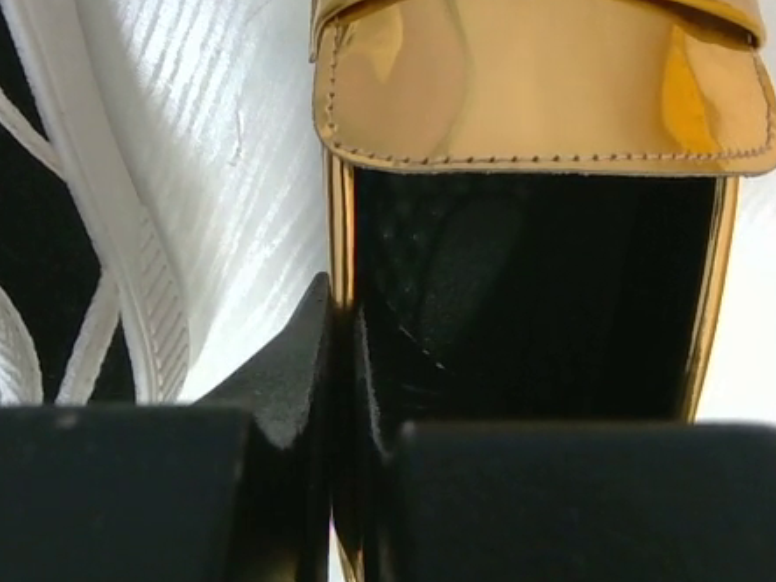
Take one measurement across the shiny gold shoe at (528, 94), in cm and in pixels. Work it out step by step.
Real span ≈ 6.5 cm
Edges: (314, 110), (766, 77)
Apparent span = √((766 - 314)² + (110 - 77)²) = 453 px
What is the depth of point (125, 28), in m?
0.18
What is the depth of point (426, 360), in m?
0.10
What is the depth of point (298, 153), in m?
0.20
